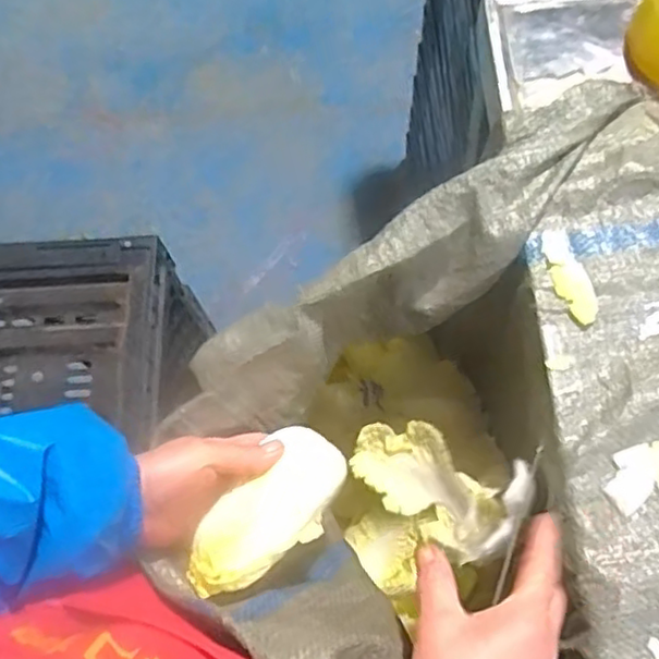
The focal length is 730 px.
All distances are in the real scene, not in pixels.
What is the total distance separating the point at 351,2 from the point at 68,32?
1.907ft

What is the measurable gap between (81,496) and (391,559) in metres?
0.474

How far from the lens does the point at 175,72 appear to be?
153.1cm

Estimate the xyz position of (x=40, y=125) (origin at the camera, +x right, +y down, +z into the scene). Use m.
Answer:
(-0.571, -0.402, 1.501)

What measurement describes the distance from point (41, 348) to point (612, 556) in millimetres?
584

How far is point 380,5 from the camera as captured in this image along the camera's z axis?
1.435 m

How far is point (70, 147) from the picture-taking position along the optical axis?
59.62 inches

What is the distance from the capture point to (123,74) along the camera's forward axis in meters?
1.480

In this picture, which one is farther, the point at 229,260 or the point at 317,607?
the point at 229,260

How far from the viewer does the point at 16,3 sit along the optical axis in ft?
5.172

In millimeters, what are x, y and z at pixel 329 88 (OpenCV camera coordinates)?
(1, -460, 1432)

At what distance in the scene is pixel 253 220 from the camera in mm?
1469

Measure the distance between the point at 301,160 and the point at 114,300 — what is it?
77.4 centimetres

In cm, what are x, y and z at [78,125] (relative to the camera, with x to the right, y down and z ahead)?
(-49.8, -40.3, 150.2)

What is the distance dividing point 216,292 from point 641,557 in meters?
1.091

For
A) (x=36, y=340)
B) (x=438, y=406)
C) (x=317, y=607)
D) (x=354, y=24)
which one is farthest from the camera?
(x=354, y=24)

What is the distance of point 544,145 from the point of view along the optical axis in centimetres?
52.7

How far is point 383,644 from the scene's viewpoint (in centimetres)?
43.2

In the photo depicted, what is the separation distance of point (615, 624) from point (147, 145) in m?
1.331

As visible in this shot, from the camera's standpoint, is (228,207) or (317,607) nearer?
(317,607)

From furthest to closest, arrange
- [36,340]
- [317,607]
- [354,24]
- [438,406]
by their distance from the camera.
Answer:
[354,24]
[438,406]
[36,340]
[317,607]

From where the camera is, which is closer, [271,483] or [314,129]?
[271,483]

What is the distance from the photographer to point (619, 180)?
51.9 centimetres
